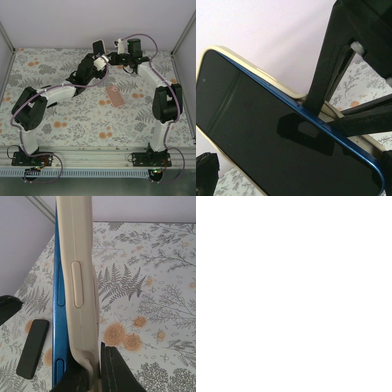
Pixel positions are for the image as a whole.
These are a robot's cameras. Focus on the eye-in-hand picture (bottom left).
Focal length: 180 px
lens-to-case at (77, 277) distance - 68 mm
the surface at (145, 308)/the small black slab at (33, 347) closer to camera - The surface at (145, 308)
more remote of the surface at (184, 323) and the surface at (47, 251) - The surface at (47, 251)
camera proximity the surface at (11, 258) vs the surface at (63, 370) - The surface at (63, 370)
